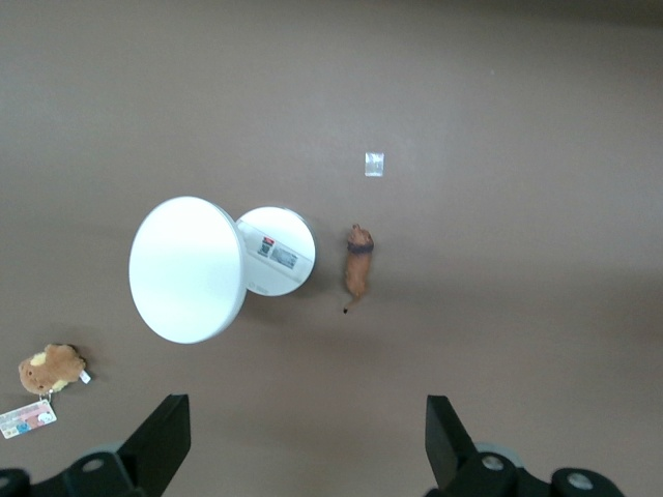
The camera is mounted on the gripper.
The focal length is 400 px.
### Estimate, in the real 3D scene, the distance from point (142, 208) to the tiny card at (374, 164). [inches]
12.8 inches

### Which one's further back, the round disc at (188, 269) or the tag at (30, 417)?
The tag

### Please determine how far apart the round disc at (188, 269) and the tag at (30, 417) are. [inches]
19.3 inches

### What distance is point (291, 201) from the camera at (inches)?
21.7 inches

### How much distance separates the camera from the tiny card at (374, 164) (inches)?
21.3 inches

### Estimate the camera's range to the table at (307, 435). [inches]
23.4 inches

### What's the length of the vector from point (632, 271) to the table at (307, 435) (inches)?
20.4 inches

